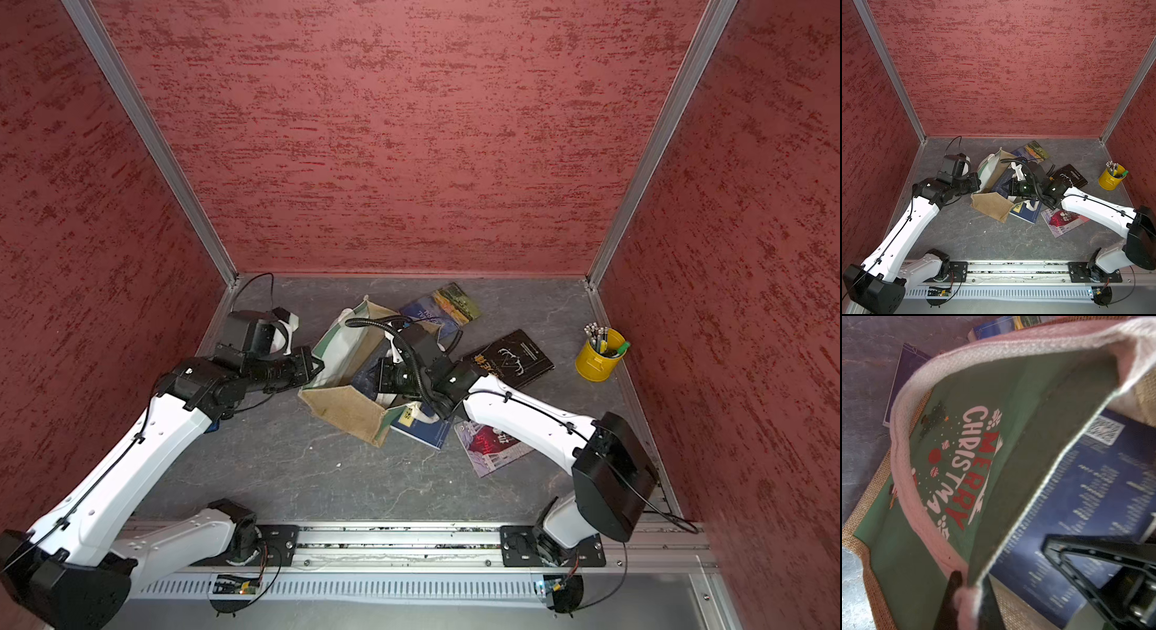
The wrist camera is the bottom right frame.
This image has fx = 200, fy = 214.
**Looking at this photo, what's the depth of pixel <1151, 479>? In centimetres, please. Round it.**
16 cm

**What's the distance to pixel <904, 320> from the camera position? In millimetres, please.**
299 mm

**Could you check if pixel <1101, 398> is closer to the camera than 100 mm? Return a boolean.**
true

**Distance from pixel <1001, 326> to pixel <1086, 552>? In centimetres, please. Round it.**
42 cm

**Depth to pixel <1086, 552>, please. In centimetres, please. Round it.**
15 cm

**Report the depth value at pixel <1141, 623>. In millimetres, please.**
155 mm

